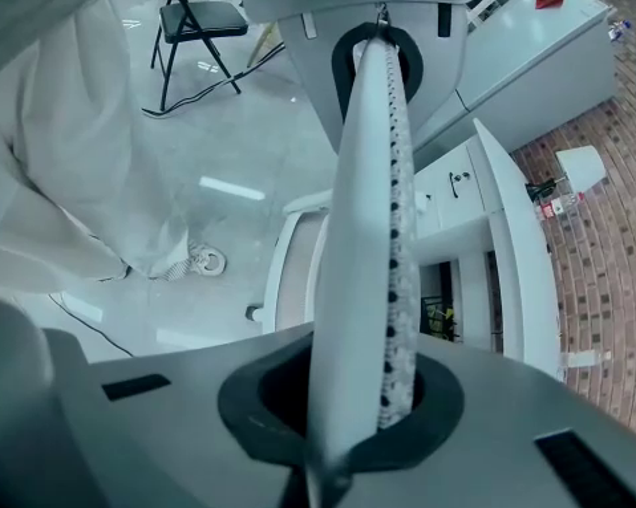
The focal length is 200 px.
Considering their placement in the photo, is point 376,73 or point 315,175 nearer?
point 376,73

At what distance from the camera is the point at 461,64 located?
53mm

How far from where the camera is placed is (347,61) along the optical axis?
74 mm

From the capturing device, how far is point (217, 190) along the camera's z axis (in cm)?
82.3

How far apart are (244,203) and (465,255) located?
1.151 m

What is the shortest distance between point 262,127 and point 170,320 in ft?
3.278

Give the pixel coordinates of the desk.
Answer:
[514,265]

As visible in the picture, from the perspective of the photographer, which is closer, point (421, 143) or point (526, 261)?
point (526, 261)

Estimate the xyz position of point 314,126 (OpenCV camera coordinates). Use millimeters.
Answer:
(-43, -780, 1079)

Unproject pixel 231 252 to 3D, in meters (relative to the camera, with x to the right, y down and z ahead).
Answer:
(-0.357, 0.001, 0.815)

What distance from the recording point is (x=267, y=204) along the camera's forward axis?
2.959 ft

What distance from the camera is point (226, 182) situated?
2.765 feet

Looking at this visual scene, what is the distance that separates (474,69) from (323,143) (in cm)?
94.4

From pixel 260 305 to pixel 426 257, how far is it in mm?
888

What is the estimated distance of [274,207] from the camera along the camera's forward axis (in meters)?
0.913

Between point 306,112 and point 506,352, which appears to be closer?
point 506,352

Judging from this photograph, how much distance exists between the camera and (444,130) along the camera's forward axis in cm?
78.7

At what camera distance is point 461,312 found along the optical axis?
3.521 feet
